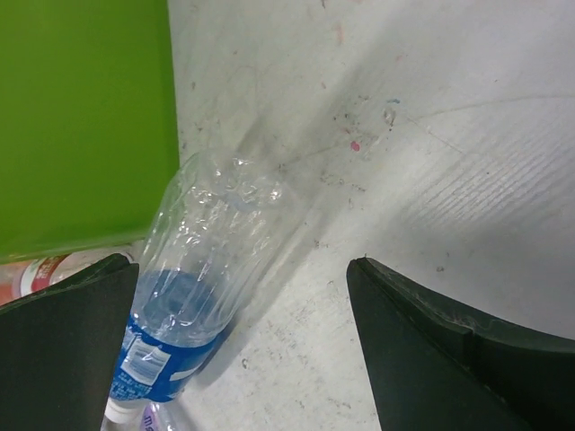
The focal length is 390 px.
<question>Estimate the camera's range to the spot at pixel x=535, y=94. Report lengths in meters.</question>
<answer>around 0.143 meters</answer>
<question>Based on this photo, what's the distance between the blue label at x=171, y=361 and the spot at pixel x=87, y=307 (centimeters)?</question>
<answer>around 12.5 centimeters</answer>
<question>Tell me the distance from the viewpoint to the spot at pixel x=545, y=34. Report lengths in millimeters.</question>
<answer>around 141 millimeters</answer>
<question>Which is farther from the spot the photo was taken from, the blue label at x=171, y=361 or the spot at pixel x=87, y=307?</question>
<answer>the blue label at x=171, y=361</answer>
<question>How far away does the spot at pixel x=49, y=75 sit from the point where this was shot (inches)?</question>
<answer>around 7.9 inches</answer>
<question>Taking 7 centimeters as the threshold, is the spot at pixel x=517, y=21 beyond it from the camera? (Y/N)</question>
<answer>Y</answer>
